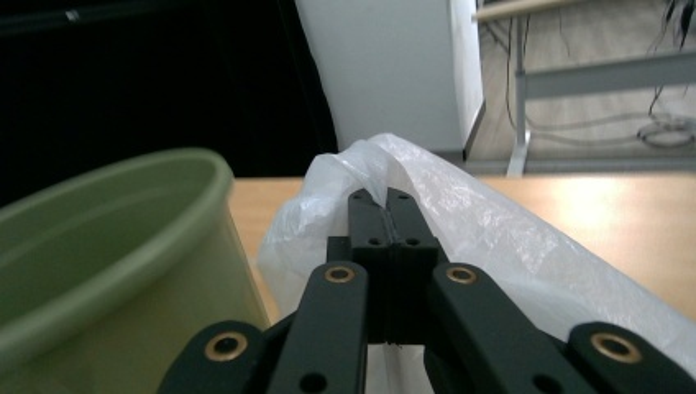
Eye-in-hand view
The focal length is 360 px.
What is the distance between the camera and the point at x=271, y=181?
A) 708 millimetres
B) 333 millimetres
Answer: A)
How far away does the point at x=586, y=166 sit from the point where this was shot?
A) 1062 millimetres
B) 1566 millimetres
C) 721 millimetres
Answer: B)
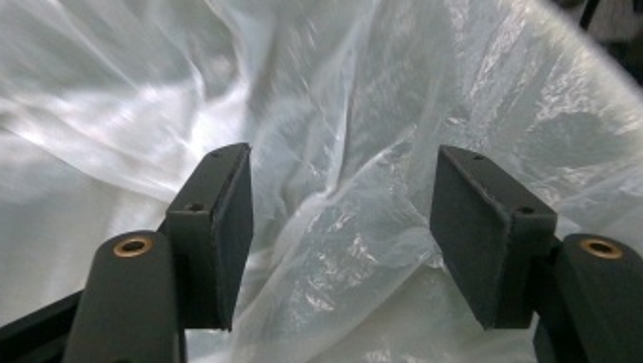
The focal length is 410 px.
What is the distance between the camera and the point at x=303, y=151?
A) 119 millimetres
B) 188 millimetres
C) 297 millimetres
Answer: C)
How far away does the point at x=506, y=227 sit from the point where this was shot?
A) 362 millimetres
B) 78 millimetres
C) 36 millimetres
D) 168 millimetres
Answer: B)
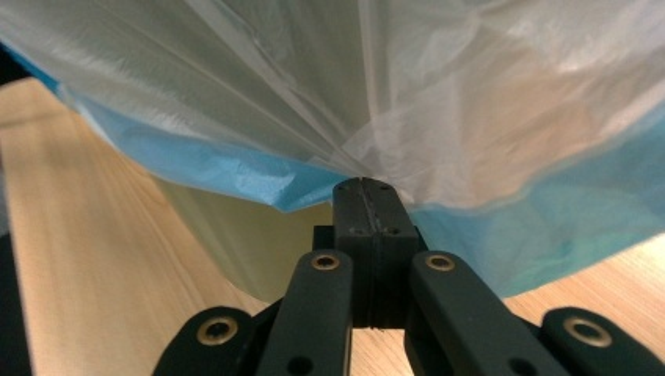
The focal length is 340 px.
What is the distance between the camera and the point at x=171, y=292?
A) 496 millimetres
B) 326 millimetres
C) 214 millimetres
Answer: C)
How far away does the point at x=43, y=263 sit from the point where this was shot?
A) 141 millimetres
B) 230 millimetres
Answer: B)
